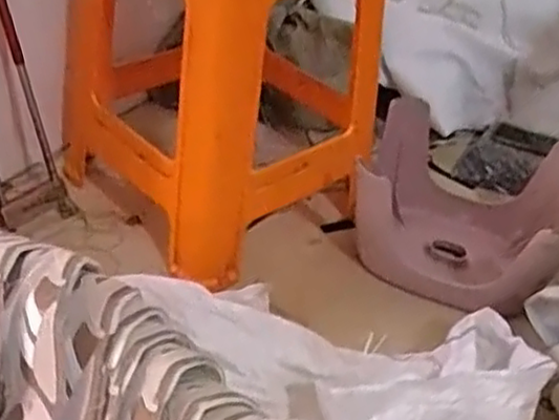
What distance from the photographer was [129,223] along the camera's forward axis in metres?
1.091

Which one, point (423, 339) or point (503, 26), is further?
point (503, 26)

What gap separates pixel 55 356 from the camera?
2.092 feet

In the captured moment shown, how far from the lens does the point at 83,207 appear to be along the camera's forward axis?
1.117 m

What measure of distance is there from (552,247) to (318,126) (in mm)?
482

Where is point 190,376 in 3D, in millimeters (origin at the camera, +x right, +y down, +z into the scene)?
(-75, 139, 637)

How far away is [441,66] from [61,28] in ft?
2.139

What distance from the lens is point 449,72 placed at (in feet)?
4.457

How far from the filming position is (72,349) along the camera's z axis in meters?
0.649

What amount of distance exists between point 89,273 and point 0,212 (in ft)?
1.215

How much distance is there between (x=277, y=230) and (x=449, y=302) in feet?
0.882

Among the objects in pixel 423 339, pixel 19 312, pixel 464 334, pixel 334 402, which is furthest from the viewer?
pixel 423 339

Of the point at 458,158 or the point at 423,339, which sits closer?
the point at 423,339

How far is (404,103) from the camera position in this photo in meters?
1.148

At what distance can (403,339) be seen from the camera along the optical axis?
40.60 inches

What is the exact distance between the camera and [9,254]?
0.691 meters

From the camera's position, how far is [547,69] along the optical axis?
1373 millimetres

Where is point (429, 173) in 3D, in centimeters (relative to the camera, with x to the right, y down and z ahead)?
(23.8, -5.7, 121.5)

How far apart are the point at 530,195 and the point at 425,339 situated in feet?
0.941

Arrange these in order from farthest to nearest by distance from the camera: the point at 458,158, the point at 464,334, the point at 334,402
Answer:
the point at 458,158 → the point at 464,334 → the point at 334,402

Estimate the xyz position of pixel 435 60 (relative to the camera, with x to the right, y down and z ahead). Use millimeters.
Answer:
(276, -264, 1353)

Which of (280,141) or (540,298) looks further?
(280,141)

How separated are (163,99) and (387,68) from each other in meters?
0.392
